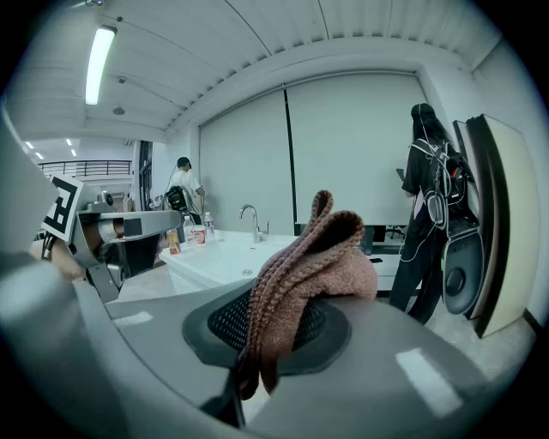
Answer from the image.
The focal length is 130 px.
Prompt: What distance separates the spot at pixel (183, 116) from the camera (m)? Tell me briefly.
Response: From the lens, the spot at pixel (183, 116) is about 1.824 metres away.

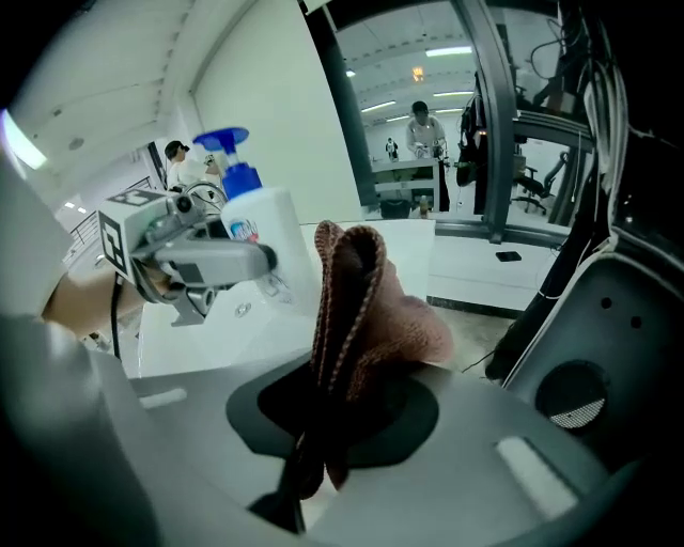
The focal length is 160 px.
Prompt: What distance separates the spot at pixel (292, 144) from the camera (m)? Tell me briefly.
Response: From the lens, the spot at pixel (292, 144) is about 0.943 metres away.

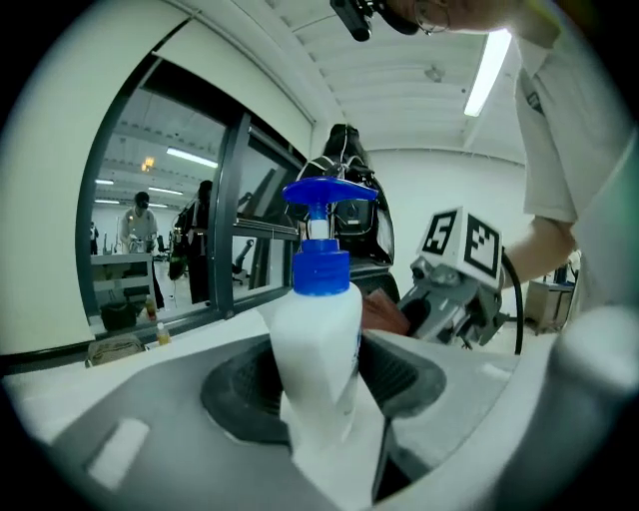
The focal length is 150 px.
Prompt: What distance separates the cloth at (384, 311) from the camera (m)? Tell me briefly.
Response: From the lens, the cloth at (384, 311) is about 0.160 metres away.

